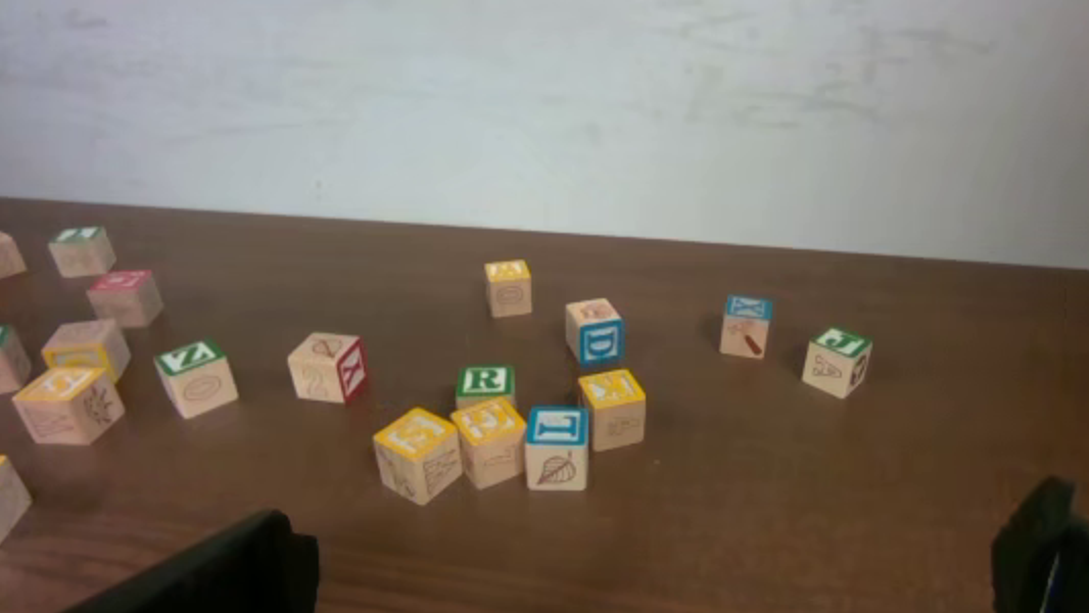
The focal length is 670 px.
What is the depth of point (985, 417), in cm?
40.9
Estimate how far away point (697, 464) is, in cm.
36.5
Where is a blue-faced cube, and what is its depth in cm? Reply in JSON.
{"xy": [558, 423], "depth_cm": 34.1}
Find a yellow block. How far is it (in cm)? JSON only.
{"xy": [613, 389], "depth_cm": 37.0}
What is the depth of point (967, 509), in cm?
34.0
